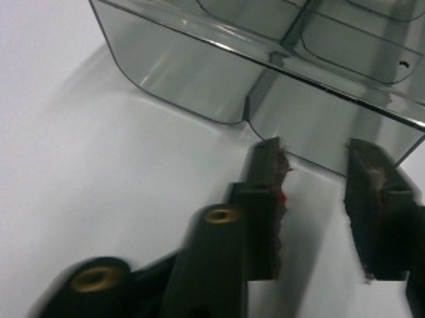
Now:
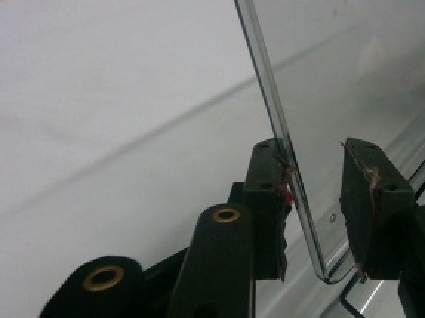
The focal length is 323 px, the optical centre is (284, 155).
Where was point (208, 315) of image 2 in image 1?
on the gripper
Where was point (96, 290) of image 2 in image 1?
on the gripper
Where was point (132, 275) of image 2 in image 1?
on the gripper
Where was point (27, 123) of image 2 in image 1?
out of view
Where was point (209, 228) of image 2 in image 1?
on the gripper
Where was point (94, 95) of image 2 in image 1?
out of view
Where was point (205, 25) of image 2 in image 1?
out of view
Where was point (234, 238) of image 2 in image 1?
on the gripper
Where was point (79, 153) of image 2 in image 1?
out of view
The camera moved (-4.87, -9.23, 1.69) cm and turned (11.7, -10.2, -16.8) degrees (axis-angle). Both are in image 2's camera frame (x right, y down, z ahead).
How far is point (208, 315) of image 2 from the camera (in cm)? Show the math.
Same point in image 1: it moves with the camera, so can't triangulate
Estimated depth: about 5.0 cm
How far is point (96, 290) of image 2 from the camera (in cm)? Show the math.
Same point in image 1: it moves with the camera, so can't triangulate
Estimated depth: about 5.4 cm
